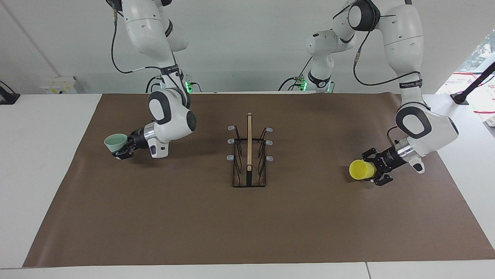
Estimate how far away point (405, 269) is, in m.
0.783
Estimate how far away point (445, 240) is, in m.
0.842
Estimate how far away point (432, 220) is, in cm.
87.9
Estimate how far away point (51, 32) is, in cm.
156.0
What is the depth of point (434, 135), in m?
0.759
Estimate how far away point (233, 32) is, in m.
1.629
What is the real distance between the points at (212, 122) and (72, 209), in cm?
63.9
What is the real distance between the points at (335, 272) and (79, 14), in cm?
193.4
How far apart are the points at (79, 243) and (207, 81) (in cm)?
144.1
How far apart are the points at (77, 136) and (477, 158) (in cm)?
178.2
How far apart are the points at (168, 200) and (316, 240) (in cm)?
56.0
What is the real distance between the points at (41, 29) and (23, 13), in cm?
10.8
